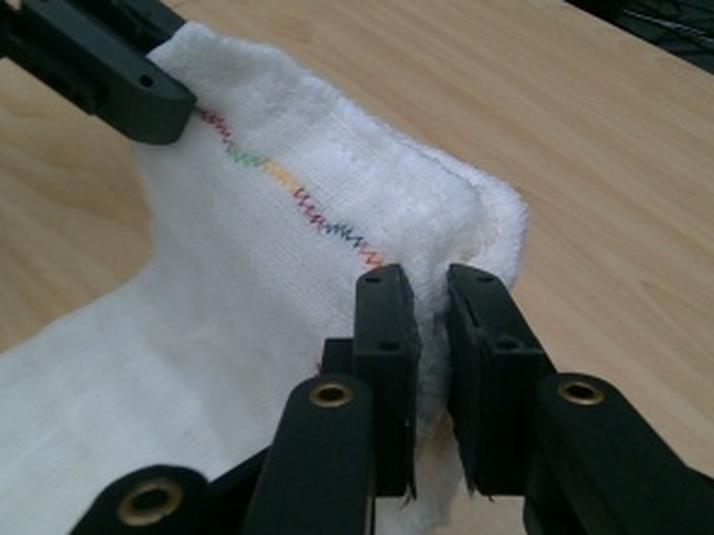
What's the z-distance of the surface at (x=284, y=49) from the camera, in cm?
I'd say 34 cm.
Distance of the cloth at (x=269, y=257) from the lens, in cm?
It's roughly 12 cm from the lens.
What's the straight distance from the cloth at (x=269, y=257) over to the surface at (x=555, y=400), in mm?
The distance is about 77 mm.
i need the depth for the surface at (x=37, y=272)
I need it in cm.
23 cm or so.
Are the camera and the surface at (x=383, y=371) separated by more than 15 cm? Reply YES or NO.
NO
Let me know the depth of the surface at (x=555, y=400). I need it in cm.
I'd estimate 6 cm.
